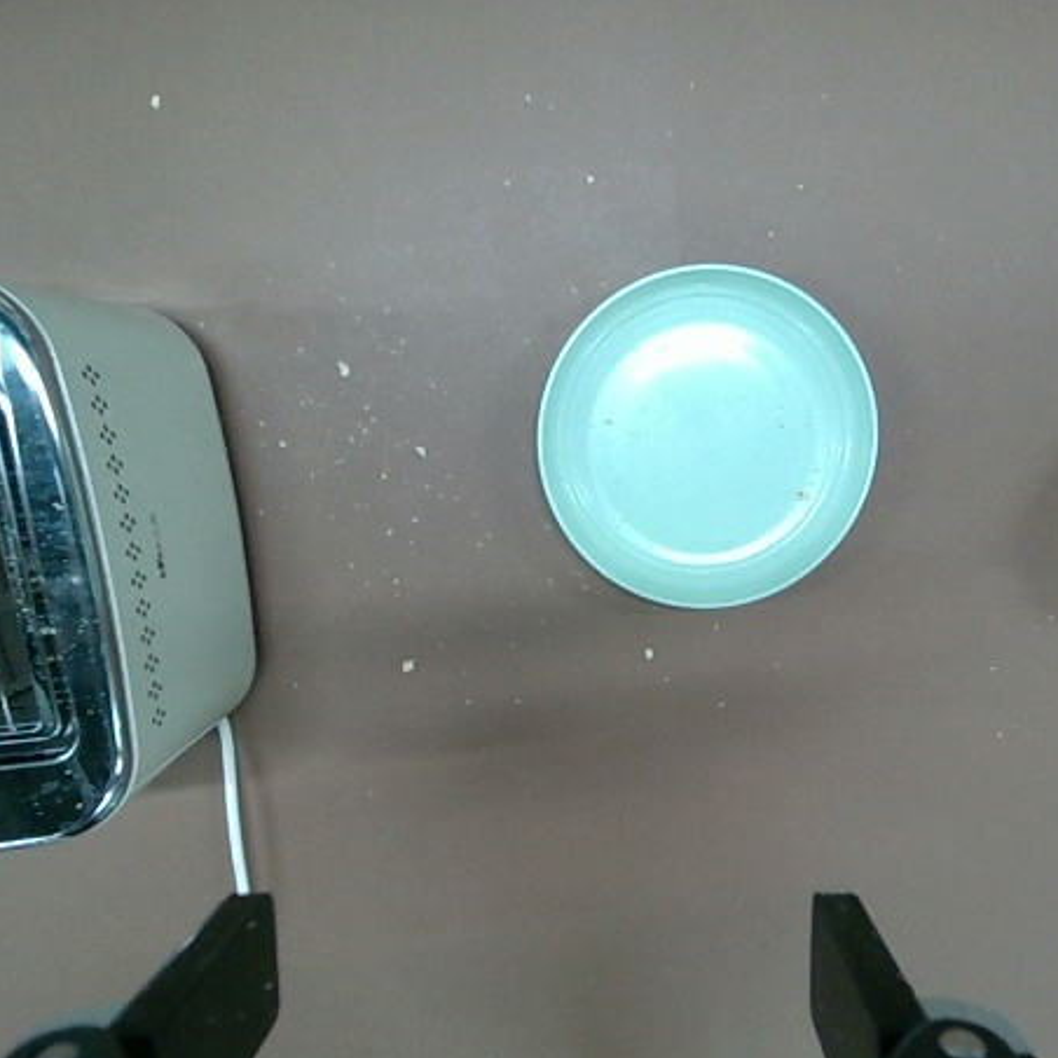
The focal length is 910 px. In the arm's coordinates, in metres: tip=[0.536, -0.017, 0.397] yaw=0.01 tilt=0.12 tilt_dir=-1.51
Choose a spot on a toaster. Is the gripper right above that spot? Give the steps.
Toaster: pixel (38, 452)
Spot straight below the gripper: (582, 539)
Offset right in the image ≈ -0.215 m
Offset up in the image ≈ 0.070 m
Image right, in the arm's axes = (cos(yaw), sin(yaw)) = (cos(0.01), sin(0.01)) = (1.000, 0.010)
Image up, in the arm's axes = (-sin(yaw), cos(yaw)) = (-0.010, 1.000)
Move = offset right * image right + offset up * image up = -0.215 * (1.000, 0.010) + 0.070 * (-0.010, 1.000) = (-0.216, 0.068) m
Target = tip + move = (0.536, -0.017) + (-0.216, 0.068) = (0.320, 0.051) m
Distance to move = sqrt((-0.216)^2 + 0.068^2) = 0.226 m
Lined up (within 0.02 m)? 0.226 >= 0.02, so no
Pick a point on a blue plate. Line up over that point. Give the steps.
Blue plate: pixel (708, 413)
Spot straight below the gripper: (582, 539)
Offset right in the image ≈ 0.077 m
Offset up in the image ≈ 0.072 m
Image right, in the arm's axes = (cos(yaw), sin(yaw)) = (cos(0.01), sin(0.01)) = (1.000, 0.010)
Image up, in the arm's axes = (-sin(yaw), cos(yaw)) = (-0.010, 1.000)
Move = offset right * image right + offset up * image up = 0.077 * (1.000, 0.010) + 0.072 * (-0.010, 1.000) = (0.076, 0.073) m
Target = tip + move = (0.536, -0.017) + (0.076, 0.073) = (0.612, 0.056) m
Distance to move = sqrt(0.076^2 + 0.073^2) = 0.105 m
Lined up before moving (within 0.02 m)? 0.105 >= 0.02, so no
